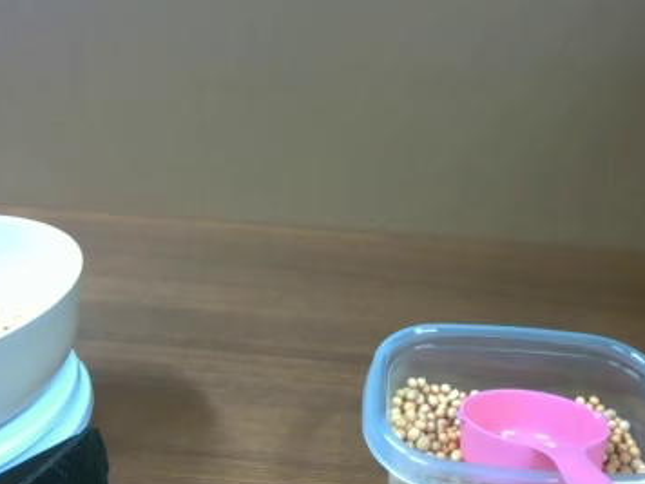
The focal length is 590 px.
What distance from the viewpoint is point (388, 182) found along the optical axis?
611mm

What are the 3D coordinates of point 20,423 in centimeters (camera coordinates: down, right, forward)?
(9.1, -15.0, 31.3)

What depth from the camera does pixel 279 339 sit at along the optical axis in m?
0.451

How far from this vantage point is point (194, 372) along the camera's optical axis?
41.5 centimetres

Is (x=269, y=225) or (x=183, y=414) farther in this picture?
(x=269, y=225)

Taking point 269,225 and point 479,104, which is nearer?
point 479,104

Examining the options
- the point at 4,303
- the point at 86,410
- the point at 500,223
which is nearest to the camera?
the point at 86,410

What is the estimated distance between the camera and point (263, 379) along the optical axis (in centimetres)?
40.8

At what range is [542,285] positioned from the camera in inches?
20.94

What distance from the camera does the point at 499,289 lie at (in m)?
0.524

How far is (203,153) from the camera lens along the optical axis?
2.048 feet

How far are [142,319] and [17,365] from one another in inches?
7.29

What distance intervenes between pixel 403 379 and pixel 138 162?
0.420 metres

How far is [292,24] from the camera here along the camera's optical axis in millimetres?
559

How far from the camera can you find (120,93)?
609 mm

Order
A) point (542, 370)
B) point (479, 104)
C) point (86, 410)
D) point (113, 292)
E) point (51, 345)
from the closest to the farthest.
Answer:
point (51, 345), point (542, 370), point (86, 410), point (113, 292), point (479, 104)

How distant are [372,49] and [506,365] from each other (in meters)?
0.346

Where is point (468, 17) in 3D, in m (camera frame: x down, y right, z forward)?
(-0.208, 0.136, 0.534)

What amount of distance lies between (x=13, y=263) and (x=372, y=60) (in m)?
0.350

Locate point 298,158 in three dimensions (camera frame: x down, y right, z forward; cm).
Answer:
(-8.6, -2.3, 61.4)

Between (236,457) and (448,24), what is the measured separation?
1.364ft

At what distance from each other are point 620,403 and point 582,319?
17.5 cm

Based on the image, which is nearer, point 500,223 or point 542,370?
point 542,370
